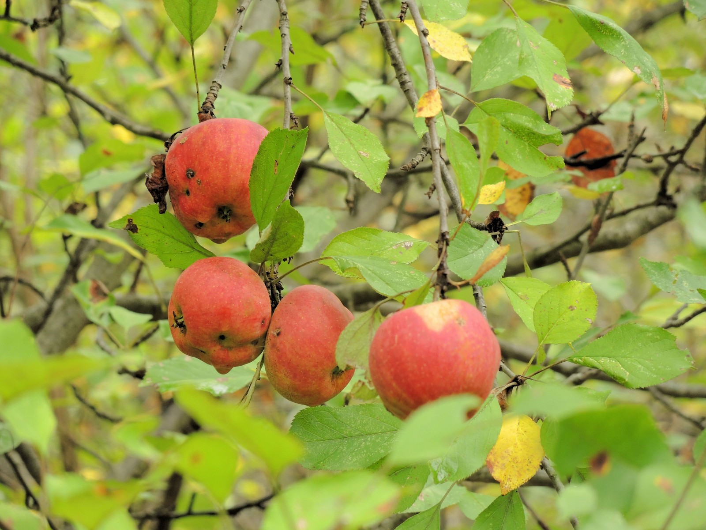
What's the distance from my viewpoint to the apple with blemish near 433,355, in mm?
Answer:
421 mm
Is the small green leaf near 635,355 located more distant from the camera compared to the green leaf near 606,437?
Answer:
Yep
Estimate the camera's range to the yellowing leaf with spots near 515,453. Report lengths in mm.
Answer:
530 mm
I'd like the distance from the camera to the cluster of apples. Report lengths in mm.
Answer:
512 mm
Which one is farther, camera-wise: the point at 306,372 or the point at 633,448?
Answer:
The point at 306,372
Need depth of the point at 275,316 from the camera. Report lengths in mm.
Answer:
520 mm
